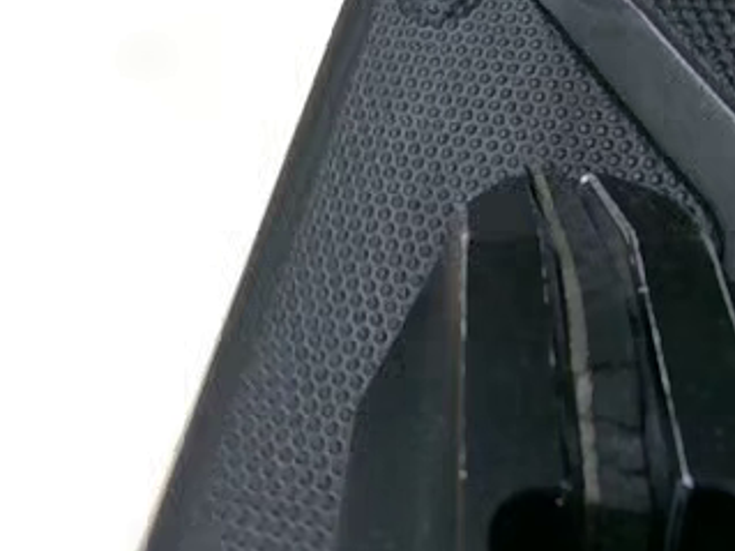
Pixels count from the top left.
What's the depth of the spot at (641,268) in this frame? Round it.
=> 3 in
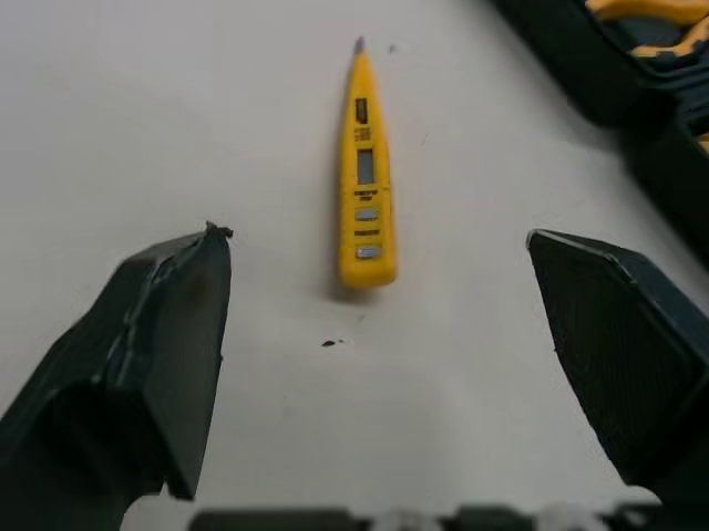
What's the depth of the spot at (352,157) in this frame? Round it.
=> 7 in
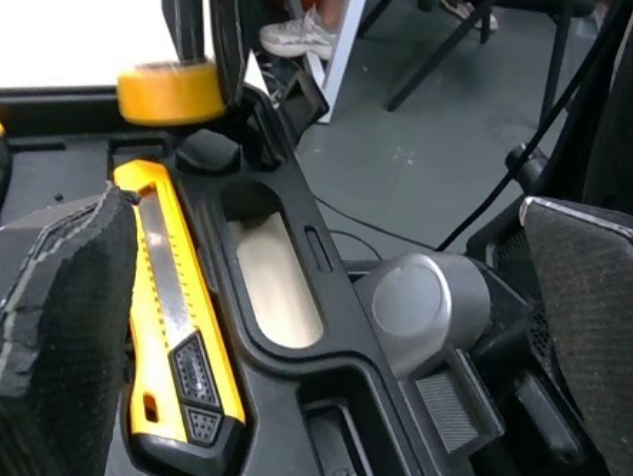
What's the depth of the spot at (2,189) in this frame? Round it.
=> 10 in
